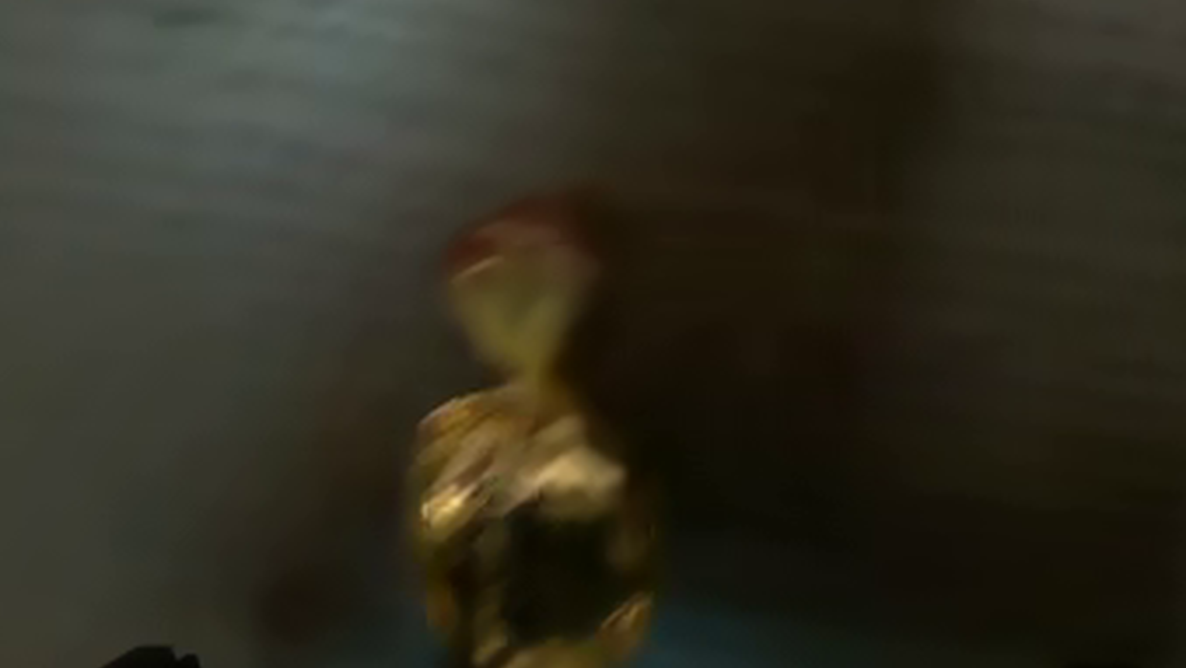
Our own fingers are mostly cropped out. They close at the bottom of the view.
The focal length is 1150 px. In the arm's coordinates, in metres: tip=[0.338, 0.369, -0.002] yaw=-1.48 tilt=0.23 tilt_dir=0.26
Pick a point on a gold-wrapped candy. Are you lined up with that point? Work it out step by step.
Gold-wrapped candy: at (519, 547)
Where the gripper would land: (652, 615)
Error right in the picture ≈ -0.010 m
Error up in the picture ≈ 0.013 m
Picture right, in the arm's axes = (cos(yaw), sin(yaw)) = (cos(-1.48), sin(-1.48)) = (0.091, -0.996)
Picture up, in the arm's axes = (-sin(yaw), cos(yaw)) = (0.996, 0.091)
Move = error right × picture right + error up × picture up = -0.010 × (0.091, -0.996) + 0.013 × (0.996, 0.091) = (0.012, 0.011) m
New position = tip + move = (0.338, 0.369) + (0.012, 0.011) = (0.350, 0.380) m
Distance to move = √(0.012² + 0.011²) = 0.016 m
Lined up (within 0.02 m)? 0.016 < 0.02, so yes
